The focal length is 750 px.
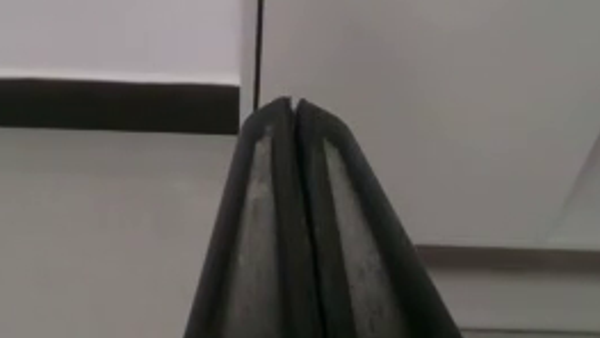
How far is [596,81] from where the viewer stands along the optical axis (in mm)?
459

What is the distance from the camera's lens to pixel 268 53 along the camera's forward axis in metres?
0.418

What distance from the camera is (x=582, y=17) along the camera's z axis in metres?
0.422

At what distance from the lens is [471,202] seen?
532 mm

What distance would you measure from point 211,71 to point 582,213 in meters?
0.367

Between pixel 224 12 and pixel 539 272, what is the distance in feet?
1.211

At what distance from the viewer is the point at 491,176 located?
513mm

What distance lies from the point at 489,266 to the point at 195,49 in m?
0.341

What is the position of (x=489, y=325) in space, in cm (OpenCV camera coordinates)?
(15.9, 13.3, 65.4)

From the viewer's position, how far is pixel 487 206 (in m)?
0.538

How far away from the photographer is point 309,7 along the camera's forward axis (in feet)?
1.307

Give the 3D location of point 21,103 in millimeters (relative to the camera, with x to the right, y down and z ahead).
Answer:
(-291, -68, 753)

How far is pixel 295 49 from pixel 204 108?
0.364m

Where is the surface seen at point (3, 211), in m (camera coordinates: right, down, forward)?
(-0.289, 0.041, 0.703)

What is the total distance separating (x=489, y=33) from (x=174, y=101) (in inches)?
16.18

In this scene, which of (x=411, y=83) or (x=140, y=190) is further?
(x=140, y=190)

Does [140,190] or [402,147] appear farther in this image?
[140,190]

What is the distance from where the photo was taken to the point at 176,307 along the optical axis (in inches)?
25.63

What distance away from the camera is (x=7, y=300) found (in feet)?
2.101

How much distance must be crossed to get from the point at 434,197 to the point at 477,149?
50 mm
